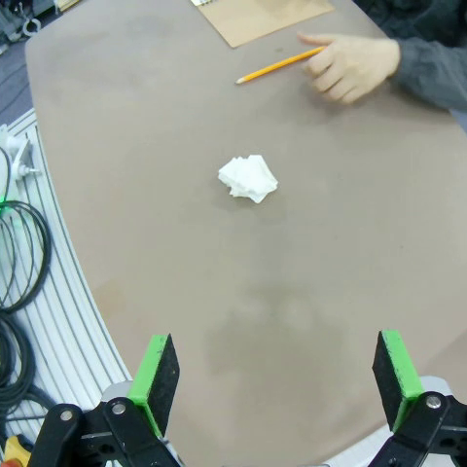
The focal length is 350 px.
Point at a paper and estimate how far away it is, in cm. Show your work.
Location: (249, 179)
Edges: (233, 158), (263, 199)
Size in pixels = √((263 − 233)² + (199 − 158)²) = 51 px
Physical size ≈ 6.5 cm
Distance from the camera = focal length × physical size ÷ size in pixels = 350 × 6.5 ÷ 51 = 44.6 cm
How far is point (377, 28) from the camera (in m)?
0.524
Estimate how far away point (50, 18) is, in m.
1.540
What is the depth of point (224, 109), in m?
0.479
